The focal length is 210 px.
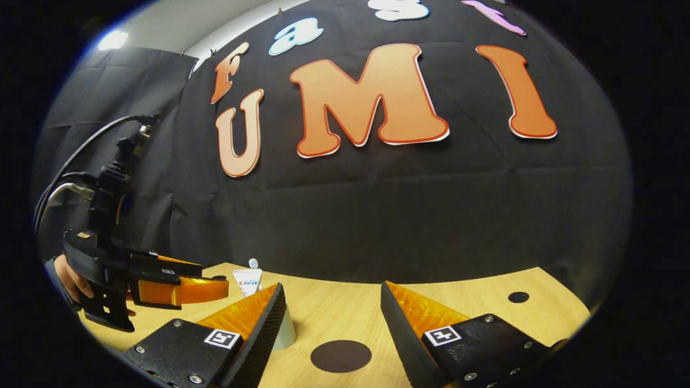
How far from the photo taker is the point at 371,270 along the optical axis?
47.7 centimetres

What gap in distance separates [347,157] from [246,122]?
1.247 feet

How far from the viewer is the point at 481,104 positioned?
0.310 m

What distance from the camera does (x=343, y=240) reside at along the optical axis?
0.494 meters

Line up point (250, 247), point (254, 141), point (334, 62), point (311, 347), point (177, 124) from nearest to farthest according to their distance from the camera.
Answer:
point (311, 347), point (334, 62), point (254, 141), point (250, 247), point (177, 124)

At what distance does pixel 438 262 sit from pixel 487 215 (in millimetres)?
164

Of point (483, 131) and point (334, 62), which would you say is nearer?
point (483, 131)

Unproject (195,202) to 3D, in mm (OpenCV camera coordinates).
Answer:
(-589, 36, 651)

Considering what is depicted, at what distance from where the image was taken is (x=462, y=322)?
0.067 metres

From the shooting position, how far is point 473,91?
311 millimetres

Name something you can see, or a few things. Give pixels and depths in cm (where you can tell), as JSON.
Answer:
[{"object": "cup", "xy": [286, 333], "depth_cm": 23.4}, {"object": "toothpaste tube", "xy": [248, 280]}, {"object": "dark round coaster", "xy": [340, 355]}]

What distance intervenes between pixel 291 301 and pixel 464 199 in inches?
17.95

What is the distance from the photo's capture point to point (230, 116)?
0.607 metres

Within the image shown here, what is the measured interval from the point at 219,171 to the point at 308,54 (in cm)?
54.7

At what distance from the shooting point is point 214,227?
25.43 inches

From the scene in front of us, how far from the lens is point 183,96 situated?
702mm

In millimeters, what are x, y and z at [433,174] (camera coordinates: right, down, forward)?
(181, -44, 387)

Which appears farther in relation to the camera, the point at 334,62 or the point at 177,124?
the point at 177,124
